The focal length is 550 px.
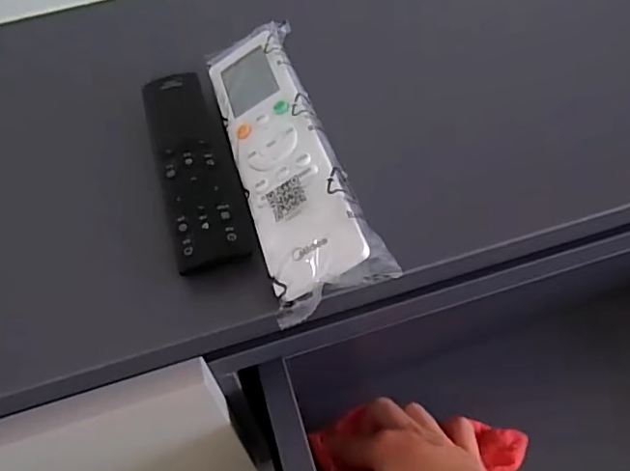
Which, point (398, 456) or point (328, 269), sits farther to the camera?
point (398, 456)

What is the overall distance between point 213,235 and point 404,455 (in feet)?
0.56

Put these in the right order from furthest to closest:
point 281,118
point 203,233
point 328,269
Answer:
point 281,118, point 203,233, point 328,269

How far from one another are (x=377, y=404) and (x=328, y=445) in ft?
0.14

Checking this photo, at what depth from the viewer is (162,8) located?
77.5 centimetres

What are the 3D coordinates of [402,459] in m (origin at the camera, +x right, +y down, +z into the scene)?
(0.051, 0.130, 0.321)

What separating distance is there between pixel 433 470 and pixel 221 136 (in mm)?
226

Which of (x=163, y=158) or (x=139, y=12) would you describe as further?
(x=139, y=12)

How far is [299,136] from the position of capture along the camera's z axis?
0.989ft

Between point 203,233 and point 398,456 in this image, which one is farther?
point 398,456

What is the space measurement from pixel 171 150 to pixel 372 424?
0.23 metres

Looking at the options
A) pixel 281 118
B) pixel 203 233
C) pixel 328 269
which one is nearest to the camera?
pixel 328 269

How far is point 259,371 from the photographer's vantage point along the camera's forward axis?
364 mm

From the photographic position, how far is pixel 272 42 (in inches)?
13.86

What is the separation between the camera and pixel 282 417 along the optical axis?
0.34 m

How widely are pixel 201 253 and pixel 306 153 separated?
0.247 feet

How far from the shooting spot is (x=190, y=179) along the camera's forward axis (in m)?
0.31

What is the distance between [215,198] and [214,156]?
0.105ft

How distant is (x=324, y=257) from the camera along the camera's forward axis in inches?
9.96

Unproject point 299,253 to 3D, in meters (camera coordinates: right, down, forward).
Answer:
(-0.008, 0.009, 0.264)

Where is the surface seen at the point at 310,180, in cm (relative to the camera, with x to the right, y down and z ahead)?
(-0.2, -2.7, 27.9)

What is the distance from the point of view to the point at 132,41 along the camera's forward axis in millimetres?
763

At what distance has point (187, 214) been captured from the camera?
0.29 metres
